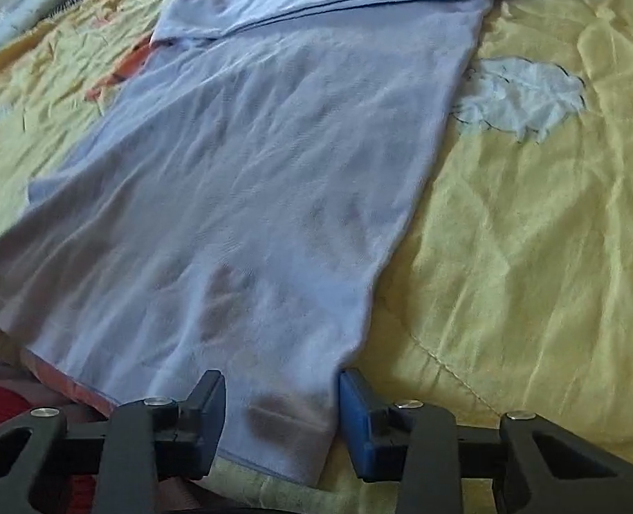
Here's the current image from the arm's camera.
Question: Pick the farther one: the surface at 434,221 or the surface at 477,359. Answer in a sentence.
Answer: Given the surface at 434,221 and the surface at 477,359, the farther one from the lens is the surface at 434,221.

Question: Quick one: how much further out is the surface at 30,23 than the surface at 178,139? Answer in a sentence.
Answer: The distance from the camera to the surface at 30,23 exceeds that to the surface at 178,139 by 72.0 centimetres.

Question: Which object has the greater depth, the surface at 594,299 or the surface at 591,132? Answer in a sentence.
Answer: Of the surface at 594,299 and the surface at 591,132, the one with the larger depth is the surface at 591,132.

Question: What is the depth value of the surface at 591,61? Answer in a sentence.
Answer: From the lens, the surface at 591,61 is about 21.6 centimetres away.

Question: Let me check the distance from the surface at 477,359 to the surface at 434,221. Answer in a sentence.
Answer: The 3D distance between the surface at 477,359 and the surface at 434,221 comes to 5.9 centimetres.

Question: Compute the norm of the vector from the surface at 178,139 to the surface at 594,299. Answer in a sentence.
Answer: As the crow flies, the surface at 178,139 to the surface at 594,299 is 23.9 centimetres.

